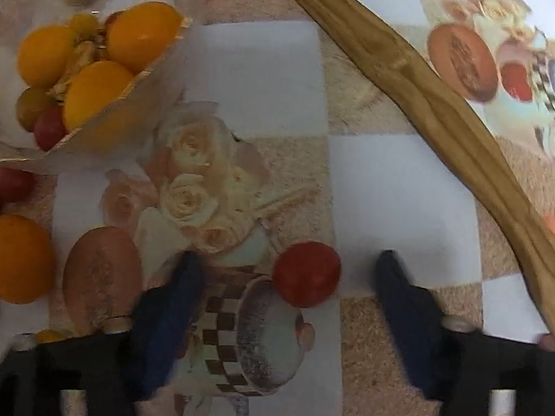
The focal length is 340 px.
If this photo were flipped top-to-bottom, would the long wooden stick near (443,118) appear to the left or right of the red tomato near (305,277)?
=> right
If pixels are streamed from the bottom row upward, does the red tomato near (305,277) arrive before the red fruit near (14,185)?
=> yes
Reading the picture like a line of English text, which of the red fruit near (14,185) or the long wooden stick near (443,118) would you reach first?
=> the red fruit
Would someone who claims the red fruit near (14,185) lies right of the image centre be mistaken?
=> yes
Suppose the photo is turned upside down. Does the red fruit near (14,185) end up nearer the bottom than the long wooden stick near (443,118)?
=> no
